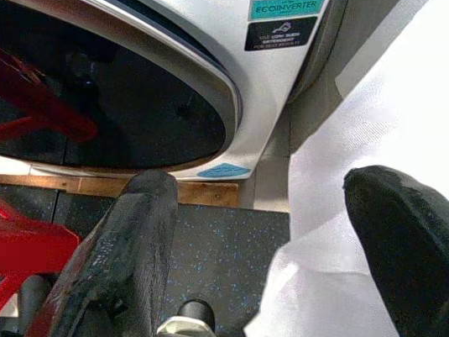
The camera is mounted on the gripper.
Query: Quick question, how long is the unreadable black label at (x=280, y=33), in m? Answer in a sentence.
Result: The overall length of the unreadable black label at (x=280, y=33) works out to 0.046m.
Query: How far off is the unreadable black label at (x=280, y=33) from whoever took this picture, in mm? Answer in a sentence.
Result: The depth of the unreadable black label at (x=280, y=33) is 230mm.
